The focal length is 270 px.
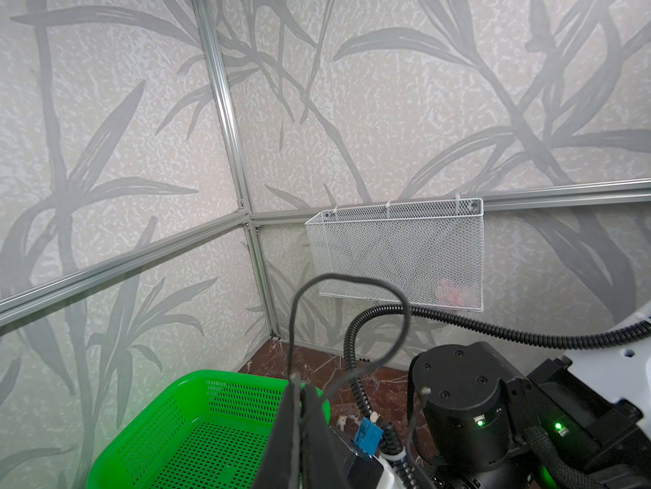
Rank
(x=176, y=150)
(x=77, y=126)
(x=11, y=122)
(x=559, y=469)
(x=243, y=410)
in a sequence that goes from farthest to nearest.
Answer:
1. (x=176, y=150)
2. (x=243, y=410)
3. (x=77, y=126)
4. (x=11, y=122)
5. (x=559, y=469)

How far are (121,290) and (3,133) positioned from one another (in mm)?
297

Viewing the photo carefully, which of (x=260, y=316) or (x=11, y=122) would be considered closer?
(x=11, y=122)

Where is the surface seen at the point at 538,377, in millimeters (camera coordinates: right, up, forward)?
(186, -110, 260)

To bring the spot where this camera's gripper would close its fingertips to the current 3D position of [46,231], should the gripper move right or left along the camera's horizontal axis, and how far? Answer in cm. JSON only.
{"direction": "left", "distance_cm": 46.2}

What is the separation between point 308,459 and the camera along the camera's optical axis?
0.063 meters

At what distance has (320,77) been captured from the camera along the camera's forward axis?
62.8 centimetres

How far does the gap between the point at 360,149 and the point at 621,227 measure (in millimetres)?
470

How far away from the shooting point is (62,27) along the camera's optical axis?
0.432 metres

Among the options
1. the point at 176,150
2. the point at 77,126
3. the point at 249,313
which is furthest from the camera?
the point at 249,313

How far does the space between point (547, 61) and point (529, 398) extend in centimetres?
51.0

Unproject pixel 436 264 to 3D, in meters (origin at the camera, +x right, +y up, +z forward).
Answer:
(0.212, -0.036, 0.552)

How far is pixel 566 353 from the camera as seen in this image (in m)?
0.258

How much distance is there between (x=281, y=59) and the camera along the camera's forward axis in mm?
649

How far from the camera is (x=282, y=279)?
0.871 meters

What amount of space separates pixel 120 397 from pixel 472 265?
0.731m

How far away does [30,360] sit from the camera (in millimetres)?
403

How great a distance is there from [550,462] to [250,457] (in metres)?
0.497

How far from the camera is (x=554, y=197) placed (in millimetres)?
506

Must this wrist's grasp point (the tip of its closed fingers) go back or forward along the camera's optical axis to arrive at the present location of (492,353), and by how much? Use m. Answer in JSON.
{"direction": "forward", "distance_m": 0.131}

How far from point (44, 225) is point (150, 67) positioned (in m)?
0.378

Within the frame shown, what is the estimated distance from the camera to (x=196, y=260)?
681 mm

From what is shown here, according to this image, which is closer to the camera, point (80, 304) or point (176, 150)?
point (80, 304)

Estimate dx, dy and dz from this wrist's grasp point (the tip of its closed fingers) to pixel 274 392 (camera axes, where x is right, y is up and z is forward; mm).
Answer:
(-99, -236, 468)

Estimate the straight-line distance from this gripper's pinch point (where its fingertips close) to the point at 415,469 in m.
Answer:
0.177

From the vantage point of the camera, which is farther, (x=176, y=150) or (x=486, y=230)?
(x=176, y=150)

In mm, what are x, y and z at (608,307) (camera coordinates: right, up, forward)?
(509, -106, 546)
